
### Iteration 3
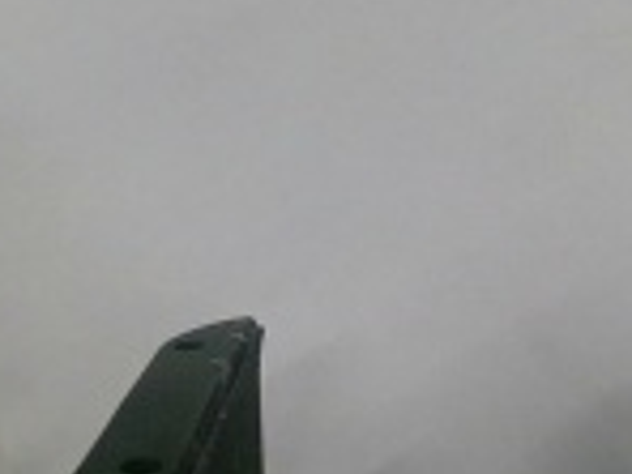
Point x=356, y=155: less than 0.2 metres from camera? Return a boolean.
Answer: true
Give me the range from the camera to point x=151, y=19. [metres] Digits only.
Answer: 0.18
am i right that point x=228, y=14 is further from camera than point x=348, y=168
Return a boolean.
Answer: true
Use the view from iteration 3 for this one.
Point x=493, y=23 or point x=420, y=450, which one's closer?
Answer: point x=420, y=450

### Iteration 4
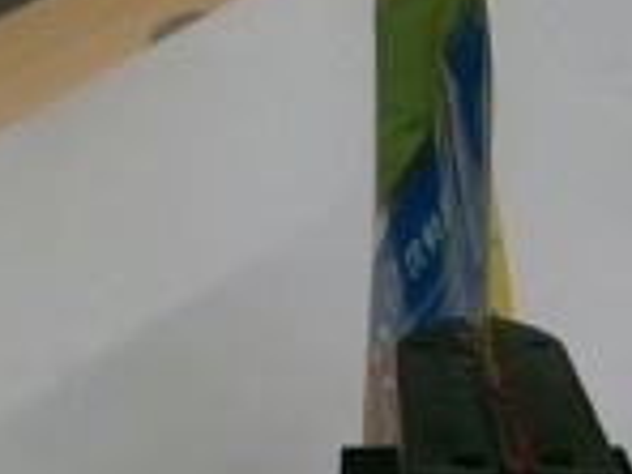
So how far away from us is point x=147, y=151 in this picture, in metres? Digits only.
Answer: 0.42
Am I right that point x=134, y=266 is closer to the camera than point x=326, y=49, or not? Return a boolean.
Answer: true
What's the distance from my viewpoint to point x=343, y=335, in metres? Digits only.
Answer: 0.35
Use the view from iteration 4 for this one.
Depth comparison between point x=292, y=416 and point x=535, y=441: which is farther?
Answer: point x=292, y=416

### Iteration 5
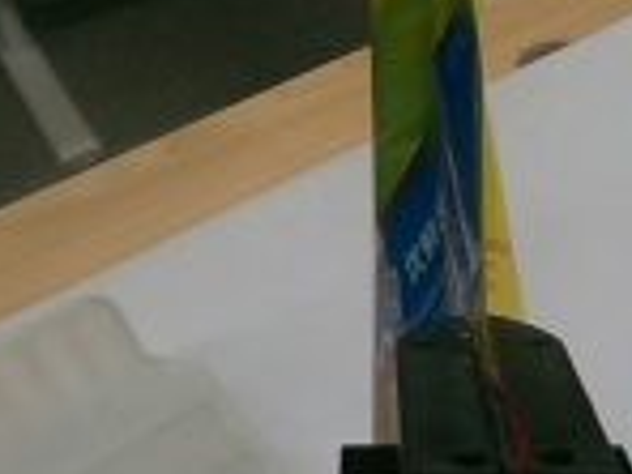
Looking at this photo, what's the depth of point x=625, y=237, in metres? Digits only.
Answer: 0.42
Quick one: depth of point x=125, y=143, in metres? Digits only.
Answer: 1.52
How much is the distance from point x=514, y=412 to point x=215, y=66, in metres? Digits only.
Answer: 1.59
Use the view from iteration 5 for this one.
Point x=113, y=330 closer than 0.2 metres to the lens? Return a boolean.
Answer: false

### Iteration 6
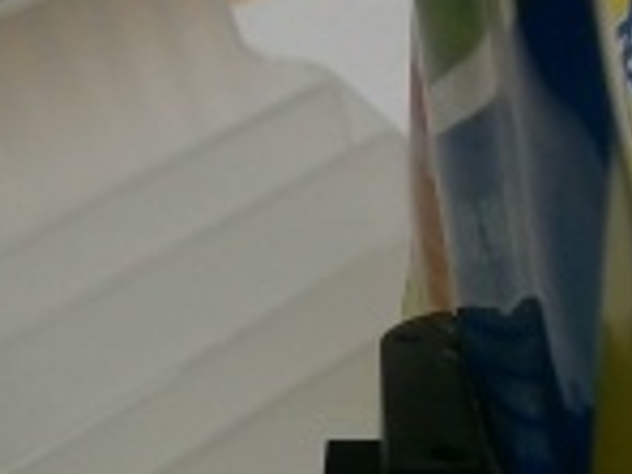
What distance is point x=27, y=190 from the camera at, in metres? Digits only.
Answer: 0.24
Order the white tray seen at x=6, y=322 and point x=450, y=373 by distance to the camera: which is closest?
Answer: point x=450, y=373
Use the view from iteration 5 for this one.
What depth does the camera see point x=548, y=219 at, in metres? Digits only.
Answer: 0.43
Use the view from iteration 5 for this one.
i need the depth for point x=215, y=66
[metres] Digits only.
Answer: 1.64
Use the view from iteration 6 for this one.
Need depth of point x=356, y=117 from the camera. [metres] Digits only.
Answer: 0.32
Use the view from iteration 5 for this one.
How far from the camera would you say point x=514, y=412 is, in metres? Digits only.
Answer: 0.09
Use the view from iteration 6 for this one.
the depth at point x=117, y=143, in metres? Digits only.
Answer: 0.25
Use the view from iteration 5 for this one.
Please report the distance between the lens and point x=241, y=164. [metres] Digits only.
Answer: 0.51
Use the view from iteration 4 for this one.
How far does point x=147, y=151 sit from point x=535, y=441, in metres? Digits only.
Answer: 0.35
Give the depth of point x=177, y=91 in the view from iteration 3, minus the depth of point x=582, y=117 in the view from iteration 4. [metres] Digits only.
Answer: -0.26
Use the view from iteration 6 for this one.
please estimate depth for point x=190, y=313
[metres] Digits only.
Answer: 0.26
